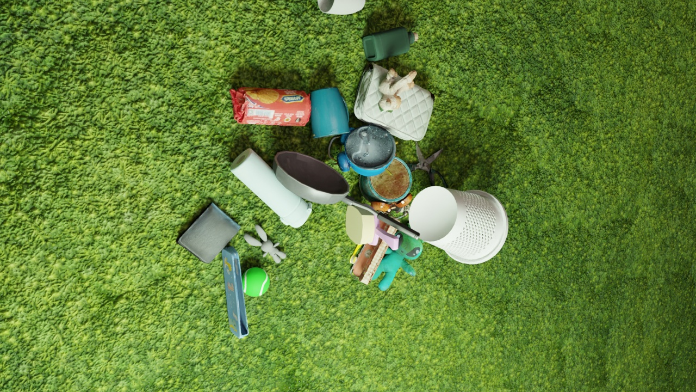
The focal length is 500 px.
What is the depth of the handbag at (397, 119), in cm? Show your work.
Endpoints: (357, 87), (429, 121)
Actual size ≈ 19.0 cm
Size in the image = sqrt((429 - 357)^2 + (121 - 87)^2) = 80 px
Distance from the camera = focal length * actual size / size in the image = 500 * 19.0 / 80 = 118.8 cm
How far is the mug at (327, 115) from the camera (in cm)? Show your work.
Endpoints: (329, 87), (329, 136)
Actual size ≈ 11.0 cm
Size in the image = 136 - 87 = 49 px
Distance from the camera = focal length * actual size / size in the image = 500 * 11.0 / 49 = 112.2 cm
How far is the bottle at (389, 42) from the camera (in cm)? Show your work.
Endpoints: (364, 50), (417, 35)
Actual size ≈ 13.0 cm
Size in the image = sqrt((417 - 364)^2 + (50 - 35)^2) = 55 px
Distance from the camera = focal length * actual size / size in the image = 500 * 13.0 / 55 = 118.2 cm
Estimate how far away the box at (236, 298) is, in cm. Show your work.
Endpoints: (229, 246), (239, 338)
Actual size ≈ 20.6 cm
Size in the image = sqrt((239 - 229)^2 + (338 - 246)^2) = 93 px
Distance from the camera = focal length * actual size / size in the image = 500 * 20.6 / 93 = 110.8 cm
